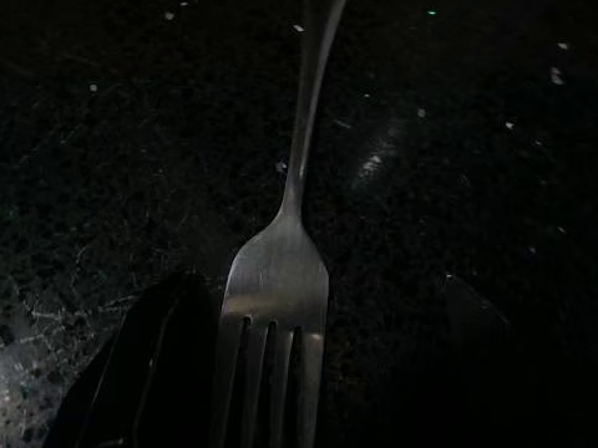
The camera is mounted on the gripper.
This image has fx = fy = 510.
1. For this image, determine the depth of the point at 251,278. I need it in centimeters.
Around 10.4 cm.
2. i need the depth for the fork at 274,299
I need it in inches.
The depth is 4.0 in.
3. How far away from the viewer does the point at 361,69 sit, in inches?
It's roughly 5.3 in from the lens.
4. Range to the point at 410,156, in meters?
0.127 m, roughly.
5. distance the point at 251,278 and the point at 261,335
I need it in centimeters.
approx 1.2 cm
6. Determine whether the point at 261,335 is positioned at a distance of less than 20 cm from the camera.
Yes
